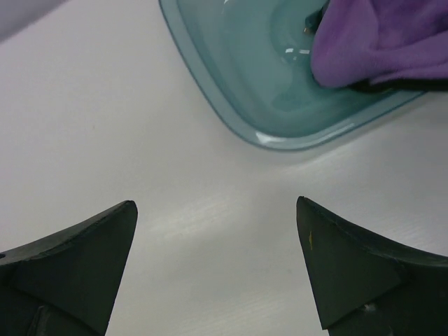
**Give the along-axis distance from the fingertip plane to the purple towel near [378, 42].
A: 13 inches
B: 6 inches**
B

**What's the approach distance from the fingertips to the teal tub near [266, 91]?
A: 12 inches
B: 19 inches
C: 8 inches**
C

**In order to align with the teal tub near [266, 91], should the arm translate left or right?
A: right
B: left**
A

